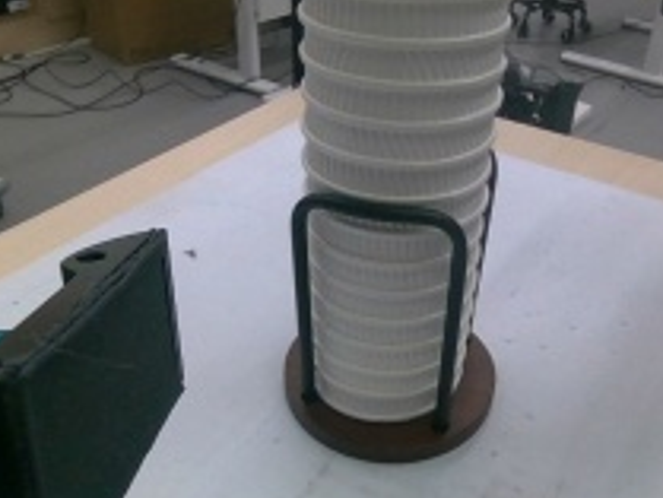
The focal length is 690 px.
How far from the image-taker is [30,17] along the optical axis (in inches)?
105.53

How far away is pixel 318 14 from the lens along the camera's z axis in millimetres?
238

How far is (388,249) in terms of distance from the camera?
26.8 centimetres

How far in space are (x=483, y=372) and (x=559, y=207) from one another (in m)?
0.217

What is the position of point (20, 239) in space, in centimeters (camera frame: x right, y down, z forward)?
(-21.5, -0.6, 50.2)

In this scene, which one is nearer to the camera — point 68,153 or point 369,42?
point 369,42

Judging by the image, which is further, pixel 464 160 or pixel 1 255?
pixel 1 255

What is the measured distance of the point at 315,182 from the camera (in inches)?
10.76

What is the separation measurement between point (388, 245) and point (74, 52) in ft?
9.080

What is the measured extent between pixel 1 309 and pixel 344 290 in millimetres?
237

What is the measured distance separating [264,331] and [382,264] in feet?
0.462

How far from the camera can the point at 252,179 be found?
548mm

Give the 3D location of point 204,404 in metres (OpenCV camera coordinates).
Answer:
(-0.062, 0.077, 0.349)

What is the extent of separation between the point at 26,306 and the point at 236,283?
0.395 ft

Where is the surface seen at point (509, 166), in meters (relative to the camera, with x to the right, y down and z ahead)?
(0.152, -0.070, 0.575)

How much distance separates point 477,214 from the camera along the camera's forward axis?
0.279 meters

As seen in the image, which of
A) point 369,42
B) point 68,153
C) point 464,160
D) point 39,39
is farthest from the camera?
point 39,39

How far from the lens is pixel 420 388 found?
310 mm

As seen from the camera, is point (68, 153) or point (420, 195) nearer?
point (420, 195)

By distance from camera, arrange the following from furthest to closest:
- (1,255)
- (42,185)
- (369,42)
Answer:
(42,185)
(1,255)
(369,42)

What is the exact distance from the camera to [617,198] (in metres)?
0.529

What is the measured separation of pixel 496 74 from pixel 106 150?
1.926 meters

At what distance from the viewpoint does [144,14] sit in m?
2.588
